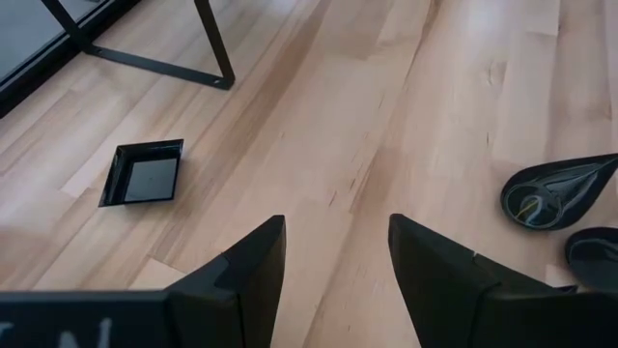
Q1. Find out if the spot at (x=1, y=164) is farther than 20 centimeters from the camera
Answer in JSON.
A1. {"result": true}

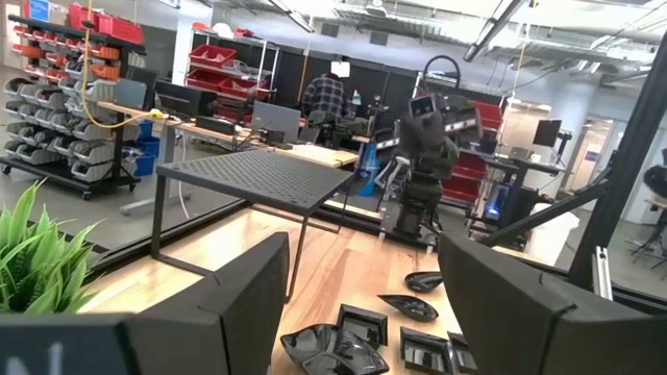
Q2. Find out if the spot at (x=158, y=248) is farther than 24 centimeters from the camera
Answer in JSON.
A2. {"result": true}

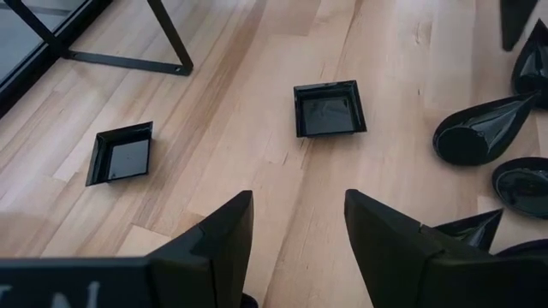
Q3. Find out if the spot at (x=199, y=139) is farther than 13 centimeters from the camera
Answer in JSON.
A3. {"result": true}

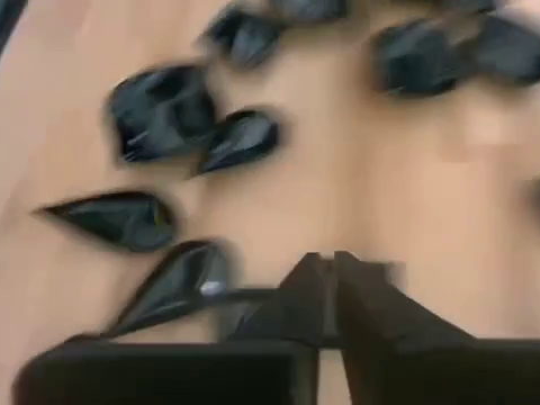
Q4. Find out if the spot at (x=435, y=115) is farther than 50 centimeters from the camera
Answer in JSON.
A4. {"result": false}

